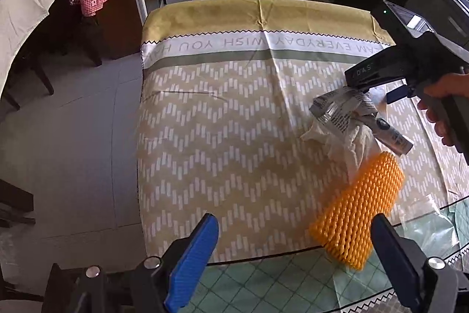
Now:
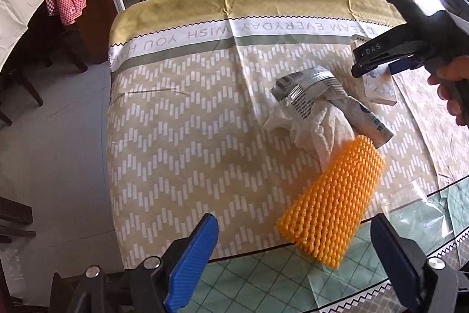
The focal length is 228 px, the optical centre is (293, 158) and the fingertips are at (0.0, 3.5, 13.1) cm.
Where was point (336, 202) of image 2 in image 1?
[364, 210]
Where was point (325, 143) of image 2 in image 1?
[355, 159]
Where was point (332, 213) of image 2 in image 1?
[361, 220]
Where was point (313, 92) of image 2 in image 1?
[346, 107]
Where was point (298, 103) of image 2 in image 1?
[336, 118]
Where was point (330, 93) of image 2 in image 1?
[362, 109]
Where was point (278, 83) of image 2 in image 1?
[315, 101]
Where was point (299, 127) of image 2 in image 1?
[333, 143]
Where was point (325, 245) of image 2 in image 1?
[353, 248]
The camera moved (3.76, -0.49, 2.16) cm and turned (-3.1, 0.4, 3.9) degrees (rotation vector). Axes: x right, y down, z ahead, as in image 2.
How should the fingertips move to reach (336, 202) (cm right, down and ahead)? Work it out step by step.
Same point in image 1: (364, 210)
Lens distortion: too large to triangulate
Estimated depth ≈ 22.2 cm
Right of the camera ≈ 4.3 cm
Down from the camera ≈ 4.4 cm
Offset = (right, down, depth) - fingertips = (4.3, 4.4, 22.2) - (0.0, 3.5, 13.1) = (4.3, 0.9, 9.1) cm
If I closed now, would that point be between the fingertips? no
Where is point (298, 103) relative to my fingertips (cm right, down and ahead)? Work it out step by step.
Same point in image 1: (336, 118)
Lens distortion: small
Without the rotation = (336, 118) rotated by (3.1, -0.4, -3.9) degrees = (332, 102)
Shift in x = 332 - 298 = 34 px
Pixels from centre = 332 - 293 = 39 px
Depth = (focal length · move right - pixels from centre · move ahead) / shift = (228 · 3.76 - 39 · 2.16) / 34 = (857.28 - 84.24) / 34 = 773.04 / 34 = 22.7 cm
Right of the camera = (x - centre x) · depth / focal length = (298 - 293) · 22.7 / 228 = 0.5 cm
Down from the camera = (y - centre y) · depth / focal length = (103 - 158) · 22.7 / 228 = -5.5 cm
Offset = (right, down, depth) - fingertips = (0.5, -5.5, 22.7) - (0.0, 3.5, 13.1) = (0.5, -9.0, 9.6) cm
If I closed now, would that point be between the fingertips? no
